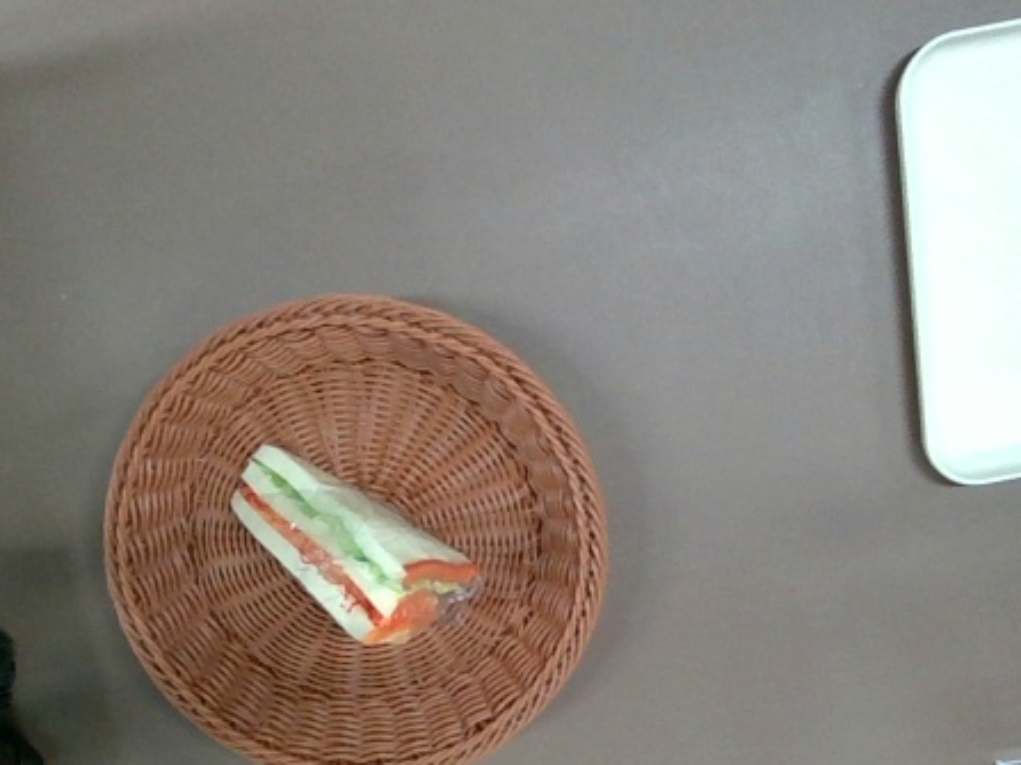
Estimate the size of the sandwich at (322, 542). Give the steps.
Real size ≈ 14.4 cm
Opposite edges: (238, 489), (439, 615)
Size in pixels = √((439 − 238)² + (615 − 489)²) = 237 px
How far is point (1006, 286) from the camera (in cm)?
53.4
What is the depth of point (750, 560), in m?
0.573
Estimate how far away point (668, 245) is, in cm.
53.4
